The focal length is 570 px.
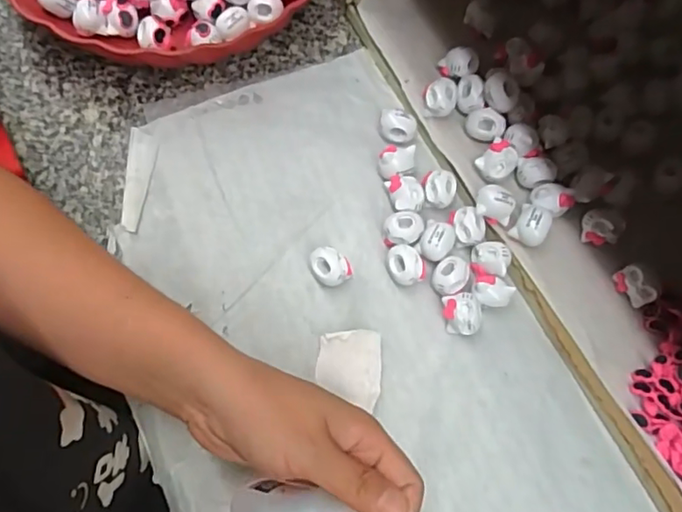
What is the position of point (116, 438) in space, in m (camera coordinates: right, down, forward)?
(-0.115, 0.094, 0.295)

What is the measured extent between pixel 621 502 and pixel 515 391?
0.275ft

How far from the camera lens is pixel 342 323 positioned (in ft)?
1.161

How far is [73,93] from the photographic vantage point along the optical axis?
39.6cm

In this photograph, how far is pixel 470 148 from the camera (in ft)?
1.249

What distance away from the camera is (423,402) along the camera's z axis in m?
0.342

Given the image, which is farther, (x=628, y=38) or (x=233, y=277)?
(x=628, y=38)

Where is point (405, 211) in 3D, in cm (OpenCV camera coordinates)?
(4.1, -2.8, 36.3)

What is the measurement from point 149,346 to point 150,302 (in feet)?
0.074

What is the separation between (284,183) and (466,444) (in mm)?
198

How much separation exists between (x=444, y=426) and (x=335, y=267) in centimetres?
11.4

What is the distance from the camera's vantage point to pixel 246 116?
393mm

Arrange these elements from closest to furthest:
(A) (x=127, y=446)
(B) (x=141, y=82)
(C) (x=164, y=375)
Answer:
(C) (x=164, y=375) < (A) (x=127, y=446) < (B) (x=141, y=82)

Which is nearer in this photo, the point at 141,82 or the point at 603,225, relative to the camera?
the point at 603,225

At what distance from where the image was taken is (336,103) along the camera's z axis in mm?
403

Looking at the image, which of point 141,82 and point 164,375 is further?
point 141,82

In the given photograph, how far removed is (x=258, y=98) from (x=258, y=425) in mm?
237

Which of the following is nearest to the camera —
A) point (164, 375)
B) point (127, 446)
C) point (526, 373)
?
point (164, 375)

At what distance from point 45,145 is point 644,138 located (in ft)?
1.309

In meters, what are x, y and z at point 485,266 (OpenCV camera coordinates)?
(0.090, 0.006, 0.357)

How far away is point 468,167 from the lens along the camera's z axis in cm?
37.2

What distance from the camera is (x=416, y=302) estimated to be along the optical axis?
0.362 metres

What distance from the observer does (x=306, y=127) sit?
39.2cm
